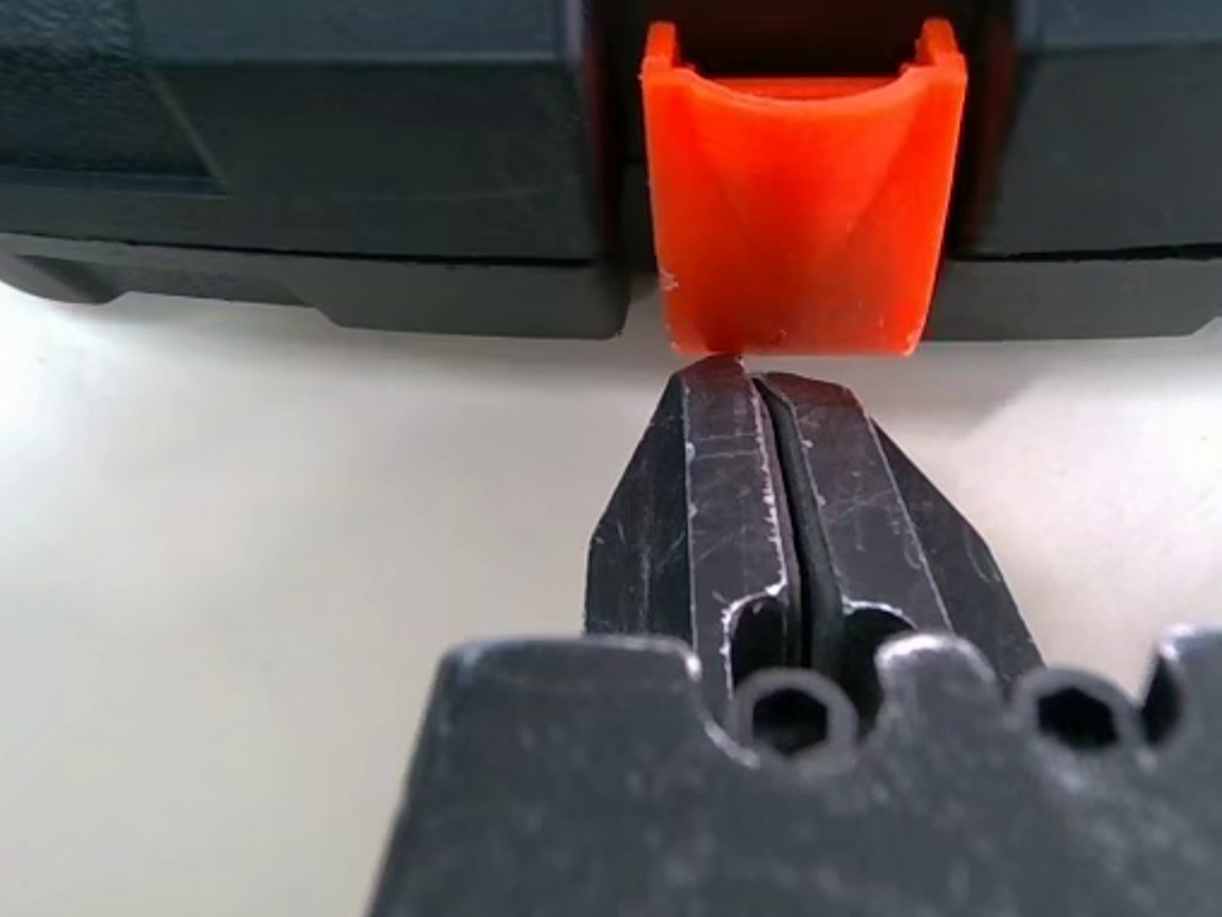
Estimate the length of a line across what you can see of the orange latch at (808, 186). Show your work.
Physical size ≈ 2.7 cm
Endpoints: (651, 188), (954, 186)
Apparent size = √((954 − 651)² + (188 − 186)²) = 303 px
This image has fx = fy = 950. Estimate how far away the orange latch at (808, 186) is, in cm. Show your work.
Distance = focal length × physical size ÷ apparent size = 950 × 2.7 ÷ 303 = 8.5 cm
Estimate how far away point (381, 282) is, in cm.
10.9
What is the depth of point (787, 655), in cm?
6.4
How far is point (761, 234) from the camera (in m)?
0.09
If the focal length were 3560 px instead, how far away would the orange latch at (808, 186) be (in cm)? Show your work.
Distance = focal length × physical size ÷ apparent size = 3560 × 2.7 ÷ 303 = 31.7 cm
